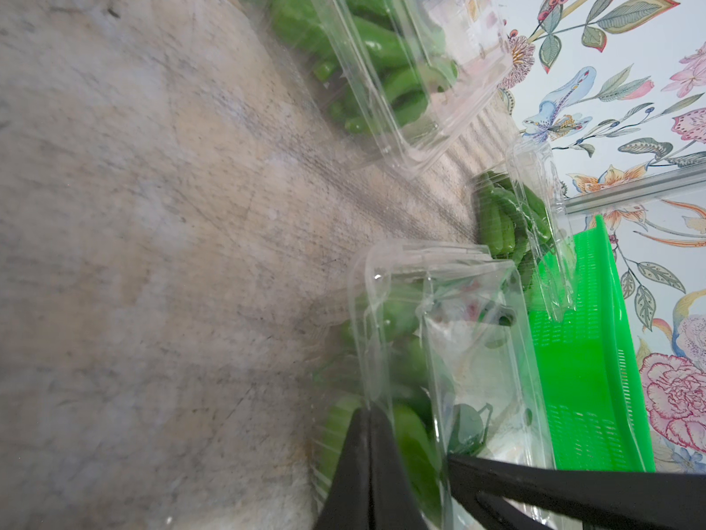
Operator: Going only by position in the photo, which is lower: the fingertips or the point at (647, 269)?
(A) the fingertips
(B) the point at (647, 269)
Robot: A
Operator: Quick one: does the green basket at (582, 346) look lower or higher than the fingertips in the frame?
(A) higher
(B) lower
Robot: A
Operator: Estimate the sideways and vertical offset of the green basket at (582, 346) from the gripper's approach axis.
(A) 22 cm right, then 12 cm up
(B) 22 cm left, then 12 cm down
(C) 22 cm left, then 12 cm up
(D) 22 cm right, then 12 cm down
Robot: D
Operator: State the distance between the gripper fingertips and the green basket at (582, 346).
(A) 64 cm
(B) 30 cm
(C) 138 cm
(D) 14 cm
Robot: B
